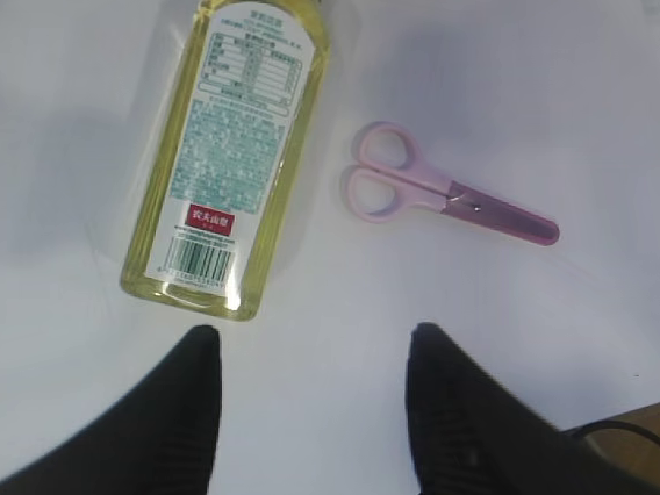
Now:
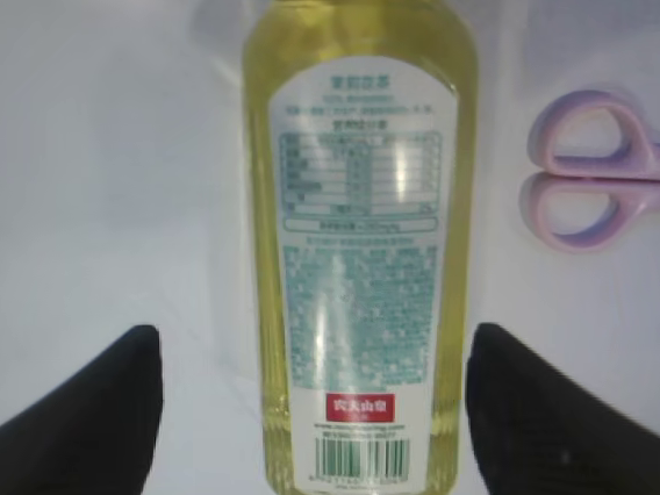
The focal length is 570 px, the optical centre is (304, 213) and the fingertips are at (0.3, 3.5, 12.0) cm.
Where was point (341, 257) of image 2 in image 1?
[227, 113]
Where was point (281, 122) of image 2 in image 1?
[216, 26]
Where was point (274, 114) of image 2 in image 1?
[214, 20]
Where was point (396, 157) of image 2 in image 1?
[275, 65]
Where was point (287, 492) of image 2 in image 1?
[136, 282]
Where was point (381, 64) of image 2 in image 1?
[280, 14]
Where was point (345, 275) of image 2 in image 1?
[226, 125]
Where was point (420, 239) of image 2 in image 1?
[276, 119]
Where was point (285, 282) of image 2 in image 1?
[186, 122]
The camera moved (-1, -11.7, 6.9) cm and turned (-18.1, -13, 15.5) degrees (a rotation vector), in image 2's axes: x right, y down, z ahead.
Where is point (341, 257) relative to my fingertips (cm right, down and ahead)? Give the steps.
Same point in image 1: (227, 113)
Lens distortion: small
Without the rotation = (227, 113) rotated by (18.1, 13, -15.5) degrees = (303, -77)
Disparity in y = -77 - 257 = -334 px
Pixels from centre = -77 - 213 = -290 px
Depth = (focal length * move down - pixels from centre * move ahead) / disparity = (570 * (-11.7) - (-290) * 6.9) / (-334) = (-6669 - (-2001)) / (-334) = -4668 / (-334) = 14.0 cm
Right of the camera = (x - centre x) * depth / focal length = (341 - 304) * 14.0 / 570 = 0.9 cm
Down from the camera = (y - centre y) * depth / focal length = (257 - 213) * 14.0 / 570 = 1.1 cm
From the fingertips = (right, down, depth) - fingertips = (0.9, 1.1, 14.0) - (0.3, 3.5, 12.0) = (0.6, -2.4, 2.0) cm
Is that point where the fingertips would close? no
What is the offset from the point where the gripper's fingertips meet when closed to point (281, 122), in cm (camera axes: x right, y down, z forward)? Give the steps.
Same point in image 1: (216, 26)
Lens distortion: small
Without the rotation = (216, 26) rotated by (18.1, 13, -15.5) degrees = (261, -177)
Disparity in y = -177 - 122 = -299 px
Pixels from centre = -177 - 213 = -390 px
Depth = (focal length * move down - pixels from centre * move ahead) / disparity = (570 * (-11.7) - (-390) * 6.9) / (-299) = (-6669 - (-2691)) / (-299) = -3978 / (-299) = 13.3 cm
Right of the camera = (x - centre x) * depth / focal length = (281 - 304) * 13.3 / 570 = -0.5 cm
Down from the camera = (y - centre y) * depth / focal length = (122 - 213) * 13.3 / 570 = -2.1 cm
From the fingertips = (right, down, depth) - fingertips = (-0.5, -2.1, 13.3) - (0.3, 3.5, 12.0) = (-0.8, -5.6, 1.3) cm
Is that point where the fingertips would close? no
